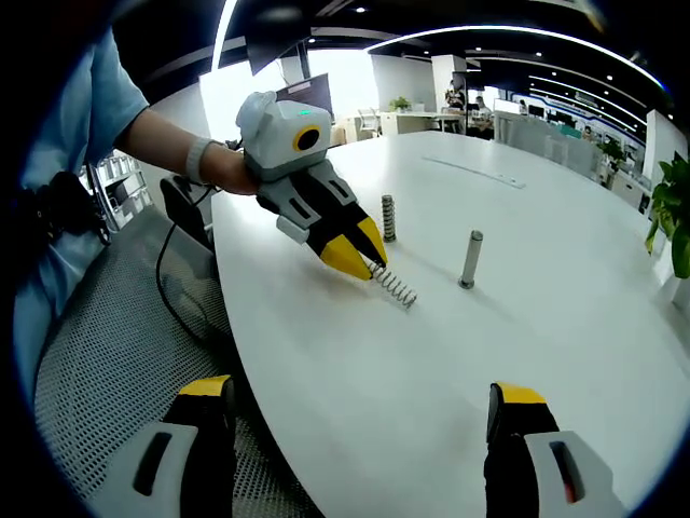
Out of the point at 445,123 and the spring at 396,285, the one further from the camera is the point at 445,123.
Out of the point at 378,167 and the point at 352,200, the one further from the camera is the point at 378,167.
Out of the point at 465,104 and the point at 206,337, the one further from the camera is the point at 465,104.
